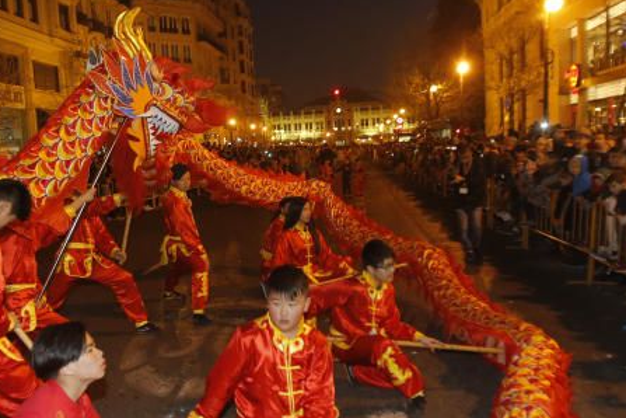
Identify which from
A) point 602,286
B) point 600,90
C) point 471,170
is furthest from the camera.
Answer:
point 600,90

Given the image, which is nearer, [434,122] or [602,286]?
[602,286]

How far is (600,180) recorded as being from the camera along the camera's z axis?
8943 mm

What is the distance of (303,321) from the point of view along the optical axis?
11.4 feet

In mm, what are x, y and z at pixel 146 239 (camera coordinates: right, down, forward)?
(-3396, 619, 13055)

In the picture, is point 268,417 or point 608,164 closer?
point 268,417

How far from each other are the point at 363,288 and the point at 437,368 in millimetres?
1121

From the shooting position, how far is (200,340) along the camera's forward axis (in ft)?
20.5

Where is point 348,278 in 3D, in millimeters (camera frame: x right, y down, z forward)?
(256, 538, 5054)

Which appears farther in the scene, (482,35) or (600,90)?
(482,35)

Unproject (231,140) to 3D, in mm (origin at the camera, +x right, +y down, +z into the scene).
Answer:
(-6685, -5429, 52973)

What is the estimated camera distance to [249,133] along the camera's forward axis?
231 feet

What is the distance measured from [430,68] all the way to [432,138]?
12858 mm

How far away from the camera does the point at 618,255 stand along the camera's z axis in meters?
8.03

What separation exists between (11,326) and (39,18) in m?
30.4

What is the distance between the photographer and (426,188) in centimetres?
2466

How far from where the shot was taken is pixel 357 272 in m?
5.20

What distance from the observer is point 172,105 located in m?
5.62

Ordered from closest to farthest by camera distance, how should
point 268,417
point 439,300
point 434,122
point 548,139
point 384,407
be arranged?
1. point 268,417
2. point 384,407
3. point 439,300
4. point 548,139
5. point 434,122

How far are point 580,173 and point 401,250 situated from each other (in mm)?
3725

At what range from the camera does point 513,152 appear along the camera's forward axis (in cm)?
1362

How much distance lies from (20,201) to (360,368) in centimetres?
276

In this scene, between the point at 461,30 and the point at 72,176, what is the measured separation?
158 ft
